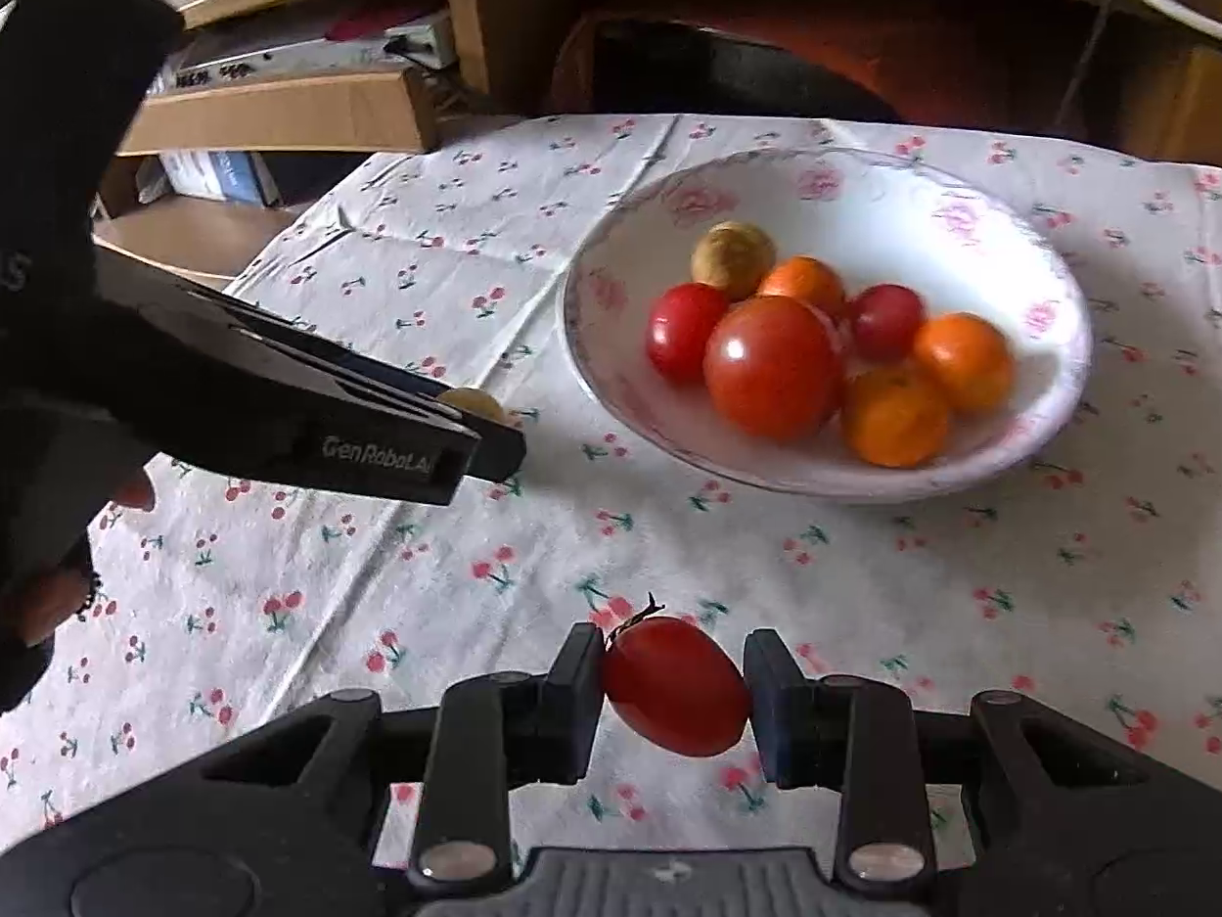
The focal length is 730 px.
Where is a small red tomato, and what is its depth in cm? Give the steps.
Pixel: (678, 685)
Edges: (616, 628), (733, 745)
Size in pixels = sqrt((733 - 616)^2 + (745 - 628)^2) = 165 px
True size: about 3.2 cm
Depth = focal length * true size / size in pixels = 730 * 3.2 / 165 = 14.2 cm
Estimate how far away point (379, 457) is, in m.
0.141
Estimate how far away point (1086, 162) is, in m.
0.291
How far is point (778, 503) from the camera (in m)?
0.226
